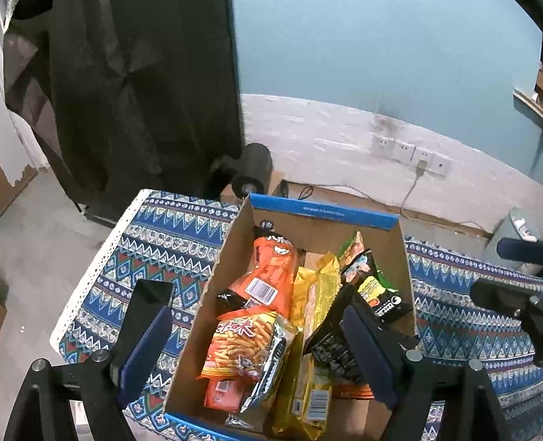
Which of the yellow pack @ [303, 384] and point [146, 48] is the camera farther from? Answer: point [146, 48]
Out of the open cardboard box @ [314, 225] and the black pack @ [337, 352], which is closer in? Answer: the black pack
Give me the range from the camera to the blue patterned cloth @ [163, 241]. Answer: roughly 418 millimeters
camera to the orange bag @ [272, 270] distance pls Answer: roughly 293 millimeters
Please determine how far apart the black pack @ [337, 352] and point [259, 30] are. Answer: roughly 864 millimeters
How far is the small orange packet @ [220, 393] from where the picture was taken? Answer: roughly 226 millimeters
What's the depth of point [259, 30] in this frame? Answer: roughly 622 millimeters
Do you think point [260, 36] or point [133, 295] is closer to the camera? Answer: point [133, 295]
